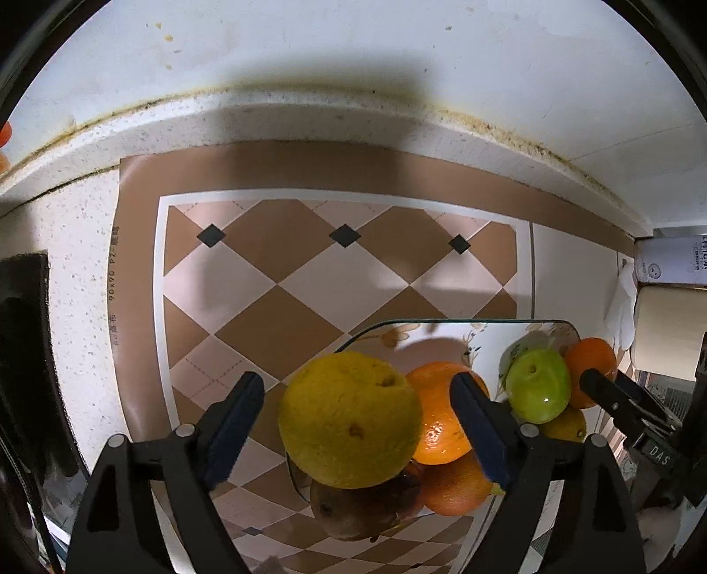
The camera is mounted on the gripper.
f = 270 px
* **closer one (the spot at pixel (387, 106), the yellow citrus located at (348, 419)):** yellow citrus located at (348, 419)
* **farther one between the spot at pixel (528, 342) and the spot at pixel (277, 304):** spot at pixel (528, 342)
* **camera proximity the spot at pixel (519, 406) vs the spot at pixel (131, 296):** spot at pixel (131, 296)
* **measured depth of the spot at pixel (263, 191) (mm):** 149
